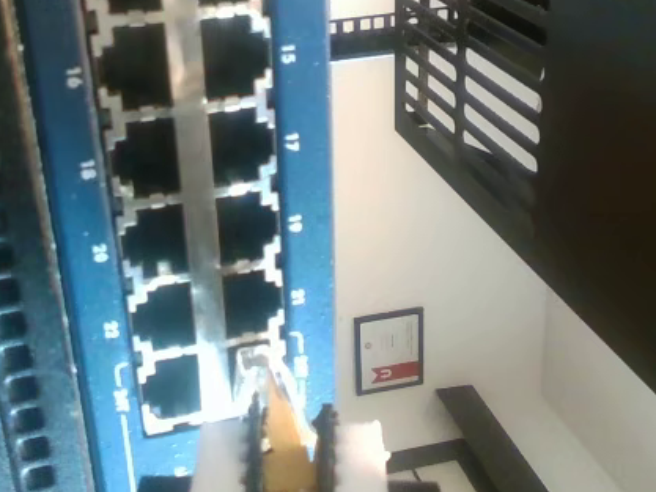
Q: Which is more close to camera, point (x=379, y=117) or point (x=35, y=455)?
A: point (x=35, y=455)
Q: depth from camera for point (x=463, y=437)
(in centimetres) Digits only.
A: 417.9
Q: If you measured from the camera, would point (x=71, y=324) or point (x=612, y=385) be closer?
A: point (x=71, y=324)
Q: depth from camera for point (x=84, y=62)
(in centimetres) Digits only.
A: 13.4
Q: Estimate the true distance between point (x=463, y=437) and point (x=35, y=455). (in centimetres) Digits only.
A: 415.6
